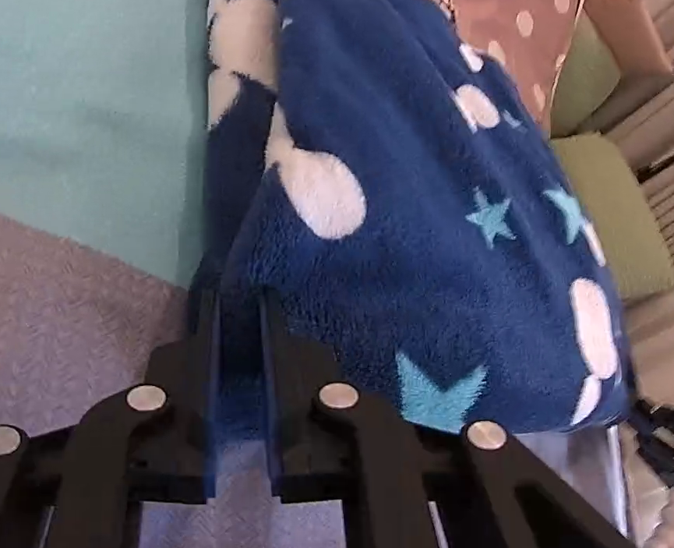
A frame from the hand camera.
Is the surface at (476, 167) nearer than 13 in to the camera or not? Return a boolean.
True
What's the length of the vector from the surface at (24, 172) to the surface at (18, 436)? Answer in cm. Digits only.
8.2
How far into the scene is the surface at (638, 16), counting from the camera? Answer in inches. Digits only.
43.4
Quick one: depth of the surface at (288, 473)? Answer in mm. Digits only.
71
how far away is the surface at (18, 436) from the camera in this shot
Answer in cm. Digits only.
6.2
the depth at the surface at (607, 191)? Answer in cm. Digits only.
119.7
